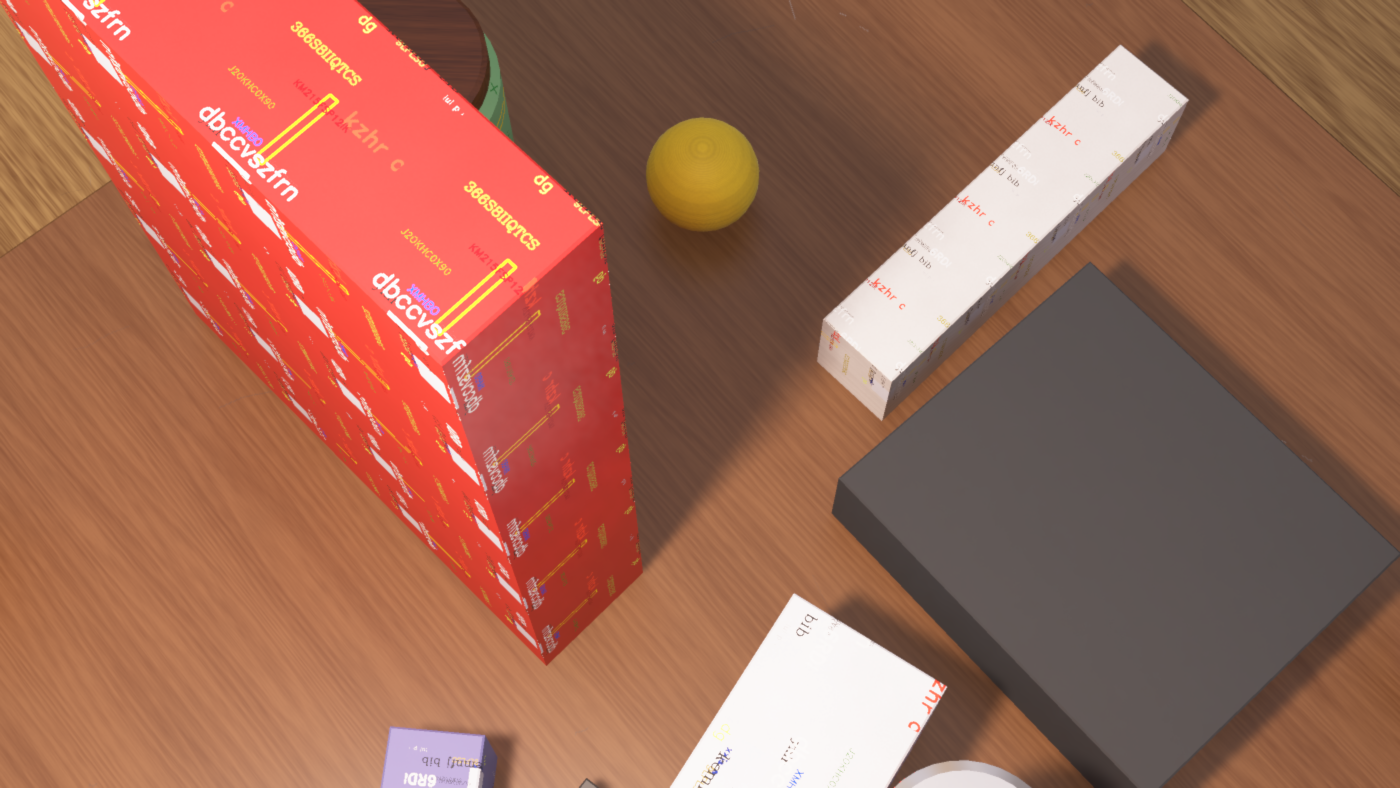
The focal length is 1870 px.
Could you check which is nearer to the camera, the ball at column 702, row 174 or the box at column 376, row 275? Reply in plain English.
Checking the ball at column 702, row 174 against the box at column 376, row 275, the one with less depth is the box.
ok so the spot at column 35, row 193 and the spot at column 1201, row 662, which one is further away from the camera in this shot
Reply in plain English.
In this photo, of the spot at column 35, row 193 and the spot at column 1201, row 662, the more distant one is the spot at column 35, row 193.
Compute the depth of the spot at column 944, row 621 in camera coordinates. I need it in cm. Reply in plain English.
The spot at column 944, row 621 sits 74.7 cm from the camera.
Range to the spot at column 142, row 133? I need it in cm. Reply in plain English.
Measured from the camera, the spot at column 142, row 133 is 55.3 cm away.
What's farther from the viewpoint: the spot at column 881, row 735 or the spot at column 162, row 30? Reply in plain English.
When the spot at column 881, row 735 and the spot at column 162, row 30 are compared by camera distance, the farther is the spot at column 881, row 735.
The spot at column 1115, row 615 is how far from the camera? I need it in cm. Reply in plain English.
The depth of the spot at column 1115, row 615 is 71.2 cm.
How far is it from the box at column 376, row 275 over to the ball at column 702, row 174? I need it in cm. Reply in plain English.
The estimated distance from the ball at column 702, row 174 to the box at column 376, row 275 is 33.4 cm.
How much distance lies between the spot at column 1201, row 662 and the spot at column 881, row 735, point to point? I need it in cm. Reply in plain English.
The spot at column 1201, row 662 and the spot at column 881, row 735 are 13.2 cm apart.
